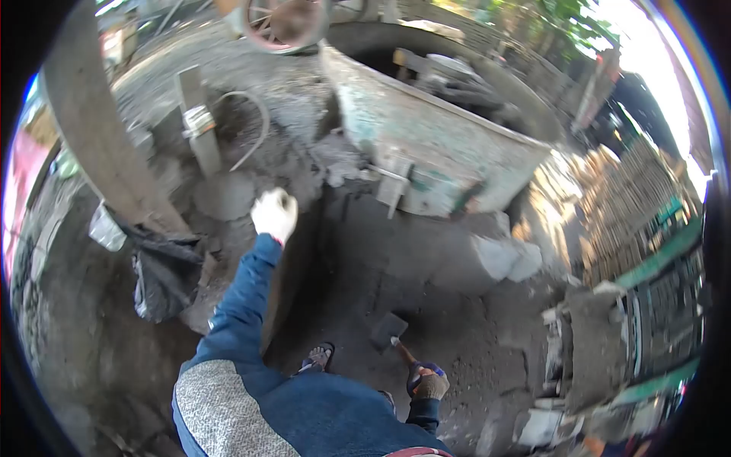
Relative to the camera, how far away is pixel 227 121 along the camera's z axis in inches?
29.54

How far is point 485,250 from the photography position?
1220 millimetres

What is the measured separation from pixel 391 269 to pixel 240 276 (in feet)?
3.870

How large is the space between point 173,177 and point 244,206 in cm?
29.7

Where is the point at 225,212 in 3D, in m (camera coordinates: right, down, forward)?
(-0.494, -0.064, 0.740)

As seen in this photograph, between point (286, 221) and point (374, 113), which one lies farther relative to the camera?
point (374, 113)

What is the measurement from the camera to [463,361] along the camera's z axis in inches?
51.36

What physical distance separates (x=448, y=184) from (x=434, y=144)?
215mm

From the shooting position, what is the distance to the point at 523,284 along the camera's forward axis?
5.065 feet

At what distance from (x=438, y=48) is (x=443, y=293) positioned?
1.862m

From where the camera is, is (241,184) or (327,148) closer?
(241,184)

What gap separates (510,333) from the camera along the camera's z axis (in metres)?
1.374

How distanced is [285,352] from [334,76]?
1.493 metres

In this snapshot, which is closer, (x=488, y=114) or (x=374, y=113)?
(x=374, y=113)

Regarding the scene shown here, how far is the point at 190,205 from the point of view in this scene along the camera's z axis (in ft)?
2.291

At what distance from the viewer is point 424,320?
4.723 ft

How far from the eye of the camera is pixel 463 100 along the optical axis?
0.961 m

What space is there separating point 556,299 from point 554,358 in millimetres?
514

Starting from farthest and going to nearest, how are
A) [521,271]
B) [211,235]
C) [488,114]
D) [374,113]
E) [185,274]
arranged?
[521,271]
[488,114]
[374,113]
[211,235]
[185,274]

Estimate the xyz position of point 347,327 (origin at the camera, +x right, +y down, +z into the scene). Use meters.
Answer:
(-0.105, 0.654, 1.493)

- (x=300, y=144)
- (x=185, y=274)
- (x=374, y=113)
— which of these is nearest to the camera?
(x=185, y=274)

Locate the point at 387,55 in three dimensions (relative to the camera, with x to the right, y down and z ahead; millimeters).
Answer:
(183, -1289, 1362)

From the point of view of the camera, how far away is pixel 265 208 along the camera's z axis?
1.637 feet
